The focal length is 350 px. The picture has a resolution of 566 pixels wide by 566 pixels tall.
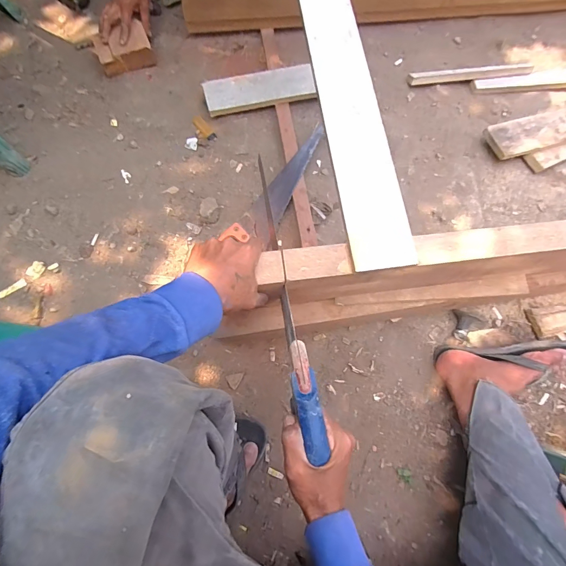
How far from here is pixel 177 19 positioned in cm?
90.8

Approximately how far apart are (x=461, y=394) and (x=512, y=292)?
0.684ft

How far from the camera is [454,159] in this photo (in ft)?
2.831

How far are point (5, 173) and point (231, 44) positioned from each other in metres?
0.630

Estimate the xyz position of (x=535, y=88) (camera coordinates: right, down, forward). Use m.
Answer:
(0.665, -0.513, 0.912)

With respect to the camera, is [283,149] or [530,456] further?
[283,149]

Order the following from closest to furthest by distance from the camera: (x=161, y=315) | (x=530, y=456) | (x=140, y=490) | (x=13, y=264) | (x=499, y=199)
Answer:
(x=140, y=490) < (x=161, y=315) < (x=530, y=456) < (x=13, y=264) < (x=499, y=199)

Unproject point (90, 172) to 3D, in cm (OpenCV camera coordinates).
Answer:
(-44.4, -25.6, 80.1)

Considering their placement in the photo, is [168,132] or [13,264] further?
[168,132]

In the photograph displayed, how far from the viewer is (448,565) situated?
0.616m

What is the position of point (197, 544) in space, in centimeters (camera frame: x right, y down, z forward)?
(-5.8, 17.7, 23.5)

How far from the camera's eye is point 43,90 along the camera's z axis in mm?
839

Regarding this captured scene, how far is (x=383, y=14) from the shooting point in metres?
0.958

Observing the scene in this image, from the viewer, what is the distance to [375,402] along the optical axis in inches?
28.02

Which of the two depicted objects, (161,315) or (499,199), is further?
(499,199)

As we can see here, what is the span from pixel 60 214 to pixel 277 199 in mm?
483

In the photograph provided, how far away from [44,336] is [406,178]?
0.815 metres

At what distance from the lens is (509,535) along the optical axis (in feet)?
1.538

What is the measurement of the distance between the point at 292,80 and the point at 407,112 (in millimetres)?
304

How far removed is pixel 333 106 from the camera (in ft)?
1.732

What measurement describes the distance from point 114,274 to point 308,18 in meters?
0.610

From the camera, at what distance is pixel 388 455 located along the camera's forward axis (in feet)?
2.220

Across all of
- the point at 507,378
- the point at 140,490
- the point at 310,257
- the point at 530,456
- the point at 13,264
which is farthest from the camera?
the point at 13,264
